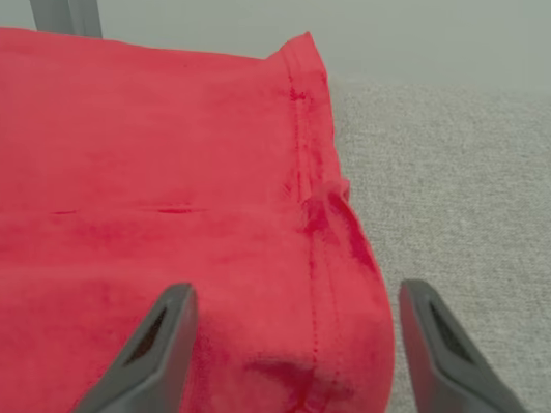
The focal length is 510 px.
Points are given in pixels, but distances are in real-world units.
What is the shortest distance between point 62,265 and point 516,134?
0.222 metres

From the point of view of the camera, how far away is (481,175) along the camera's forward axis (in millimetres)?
222

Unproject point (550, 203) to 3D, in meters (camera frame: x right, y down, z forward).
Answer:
(0.114, -0.001, 0.210)

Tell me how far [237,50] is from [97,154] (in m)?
0.423

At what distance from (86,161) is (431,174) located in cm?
13.9

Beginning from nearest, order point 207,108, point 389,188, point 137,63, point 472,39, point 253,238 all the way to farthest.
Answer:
point 253,238
point 389,188
point 207,108
point 137,63
point 472,39

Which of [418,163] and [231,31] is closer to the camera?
[418,163]

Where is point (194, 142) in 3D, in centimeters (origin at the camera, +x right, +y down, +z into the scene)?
(-3.2, -2.5, 20.9)

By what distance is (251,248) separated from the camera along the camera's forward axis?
14.8 cm

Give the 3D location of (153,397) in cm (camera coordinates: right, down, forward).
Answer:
(-1.9, 3.0, 7.9)

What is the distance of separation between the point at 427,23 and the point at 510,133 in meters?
0.347

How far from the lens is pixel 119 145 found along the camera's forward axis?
204mm

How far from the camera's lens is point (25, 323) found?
12.0 cm

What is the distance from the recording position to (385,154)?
229mm

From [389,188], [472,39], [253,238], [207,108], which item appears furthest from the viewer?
[472,39]

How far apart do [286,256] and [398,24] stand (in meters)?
0.492

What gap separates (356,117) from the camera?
257mm

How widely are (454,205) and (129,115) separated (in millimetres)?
140

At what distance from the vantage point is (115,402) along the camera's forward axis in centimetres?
7.4

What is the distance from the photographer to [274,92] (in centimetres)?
24.8

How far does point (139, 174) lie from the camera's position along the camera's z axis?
18.9 centimetres

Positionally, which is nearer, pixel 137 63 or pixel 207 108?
pixel 207 108

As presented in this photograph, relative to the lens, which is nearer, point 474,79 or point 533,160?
point 533,160
